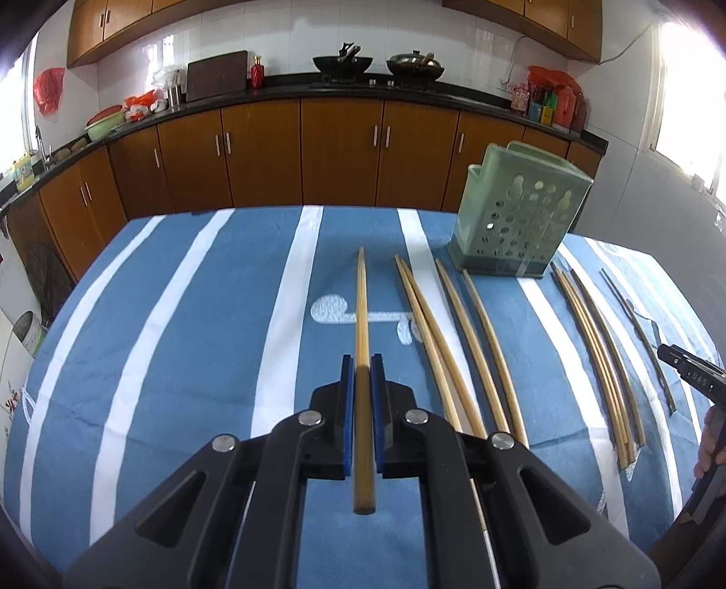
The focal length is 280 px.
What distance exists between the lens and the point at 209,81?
1.161 meters

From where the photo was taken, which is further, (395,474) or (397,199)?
(397,199)

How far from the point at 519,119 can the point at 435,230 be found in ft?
4.520

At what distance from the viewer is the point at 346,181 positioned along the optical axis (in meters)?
1.338

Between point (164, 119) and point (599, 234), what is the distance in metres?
2.748

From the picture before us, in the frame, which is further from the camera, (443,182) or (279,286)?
(443,182)

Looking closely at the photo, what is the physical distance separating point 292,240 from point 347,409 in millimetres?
270

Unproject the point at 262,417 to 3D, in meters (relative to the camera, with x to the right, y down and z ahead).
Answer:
(-0.068, 0.083, 0.170)

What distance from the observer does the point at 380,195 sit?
1411 millimetres

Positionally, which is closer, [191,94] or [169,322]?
[169,322]

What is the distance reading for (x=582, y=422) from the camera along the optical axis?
0.166 metres

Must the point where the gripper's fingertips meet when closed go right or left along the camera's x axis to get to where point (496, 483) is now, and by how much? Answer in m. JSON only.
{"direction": "right", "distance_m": 0.032}

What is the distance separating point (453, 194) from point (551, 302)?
1329 millimetres

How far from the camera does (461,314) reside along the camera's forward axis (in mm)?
246

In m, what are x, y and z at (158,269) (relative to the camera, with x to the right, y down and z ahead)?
(-0.245, -0.031, 0.268)

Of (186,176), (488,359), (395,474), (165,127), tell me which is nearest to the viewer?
(395,474)

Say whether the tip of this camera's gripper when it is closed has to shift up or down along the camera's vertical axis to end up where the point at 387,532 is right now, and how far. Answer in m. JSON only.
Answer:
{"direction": "down", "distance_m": 0.105}

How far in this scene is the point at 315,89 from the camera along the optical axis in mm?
1006

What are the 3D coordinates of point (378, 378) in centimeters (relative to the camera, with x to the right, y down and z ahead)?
(0.6, 3.0, 9.9)

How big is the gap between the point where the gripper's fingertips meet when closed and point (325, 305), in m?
0.126

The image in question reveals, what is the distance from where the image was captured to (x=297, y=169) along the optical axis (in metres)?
1.257

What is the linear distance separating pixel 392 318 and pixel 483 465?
0.609 ft

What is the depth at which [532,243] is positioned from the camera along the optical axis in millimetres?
269

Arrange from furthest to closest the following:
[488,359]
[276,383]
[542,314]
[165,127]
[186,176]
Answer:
[186,176] → [165,127] → [542,314] → [488,359] → [276,383]

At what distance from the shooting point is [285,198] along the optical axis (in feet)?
4.465

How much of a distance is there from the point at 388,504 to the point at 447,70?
2.109 m

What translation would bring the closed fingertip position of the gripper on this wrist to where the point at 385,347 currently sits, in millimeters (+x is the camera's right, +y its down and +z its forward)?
(19, 7, 91)
